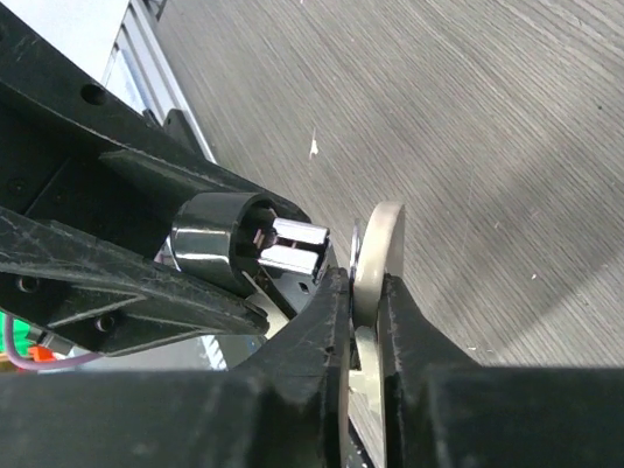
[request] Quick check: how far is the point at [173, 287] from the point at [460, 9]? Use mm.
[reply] 236 mm.
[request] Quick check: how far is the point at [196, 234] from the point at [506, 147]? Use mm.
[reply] 186 mm.
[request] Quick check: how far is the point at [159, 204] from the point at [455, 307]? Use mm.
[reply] 175 mm.
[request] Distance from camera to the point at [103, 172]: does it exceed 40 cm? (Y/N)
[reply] N.
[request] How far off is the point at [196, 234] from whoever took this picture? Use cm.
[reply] 14.5 cm.
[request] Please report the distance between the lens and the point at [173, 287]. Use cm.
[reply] 15.1 cm.
